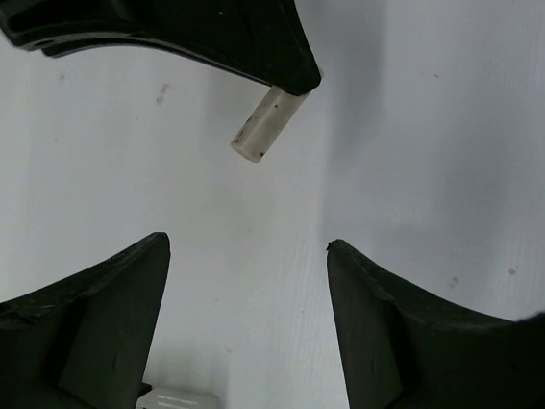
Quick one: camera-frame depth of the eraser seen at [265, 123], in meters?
0.176 meters
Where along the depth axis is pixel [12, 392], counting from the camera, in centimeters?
6.0 centimeters
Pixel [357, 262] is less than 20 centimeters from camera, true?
Yep
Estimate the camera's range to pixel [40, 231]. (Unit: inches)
18.6 inches
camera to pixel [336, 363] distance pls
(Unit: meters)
0.325 meters
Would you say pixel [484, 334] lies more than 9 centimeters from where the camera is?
Nope
